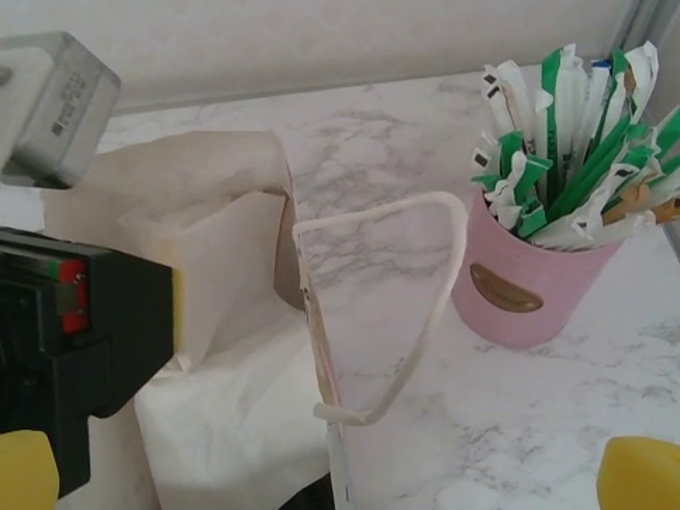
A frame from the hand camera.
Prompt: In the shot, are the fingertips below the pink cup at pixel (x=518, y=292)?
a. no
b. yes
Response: b. yes

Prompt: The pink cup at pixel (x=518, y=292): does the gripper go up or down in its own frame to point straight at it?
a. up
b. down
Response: b. down

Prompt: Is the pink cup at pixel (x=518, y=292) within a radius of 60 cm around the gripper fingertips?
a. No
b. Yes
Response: b. Yes

